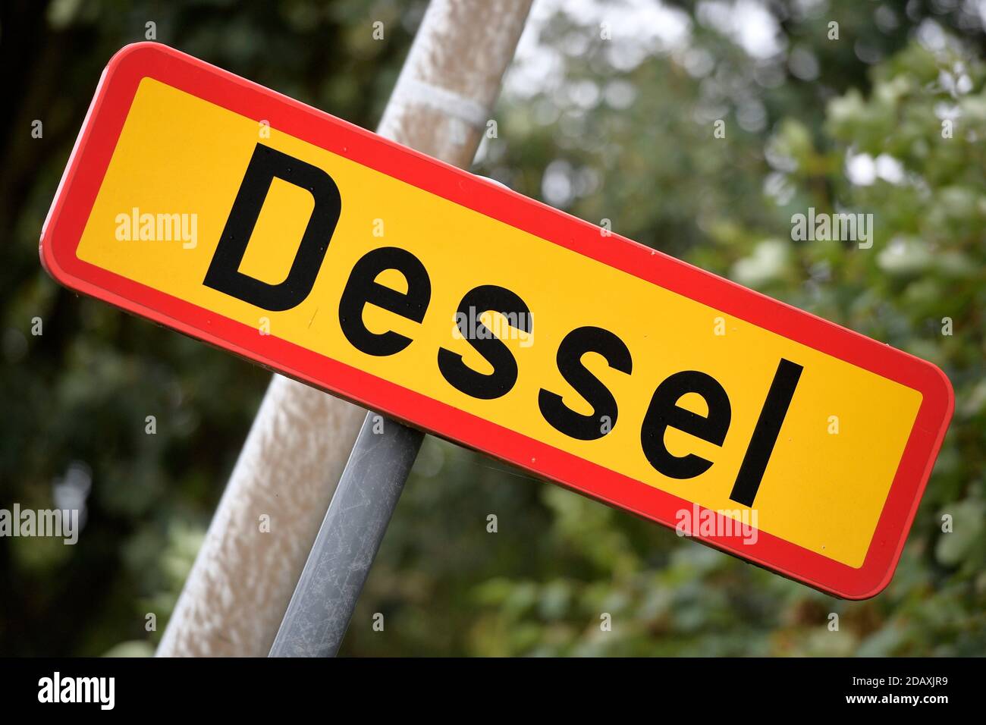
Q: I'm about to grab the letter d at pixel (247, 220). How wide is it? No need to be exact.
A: The letter d at pixel (247, 220): about 0.1 m.
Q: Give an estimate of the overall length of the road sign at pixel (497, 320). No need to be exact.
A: Estimated 1.0 m.
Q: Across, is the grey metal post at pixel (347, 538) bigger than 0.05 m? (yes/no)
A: yes
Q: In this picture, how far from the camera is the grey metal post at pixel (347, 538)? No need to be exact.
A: 1.5 m from the camera.
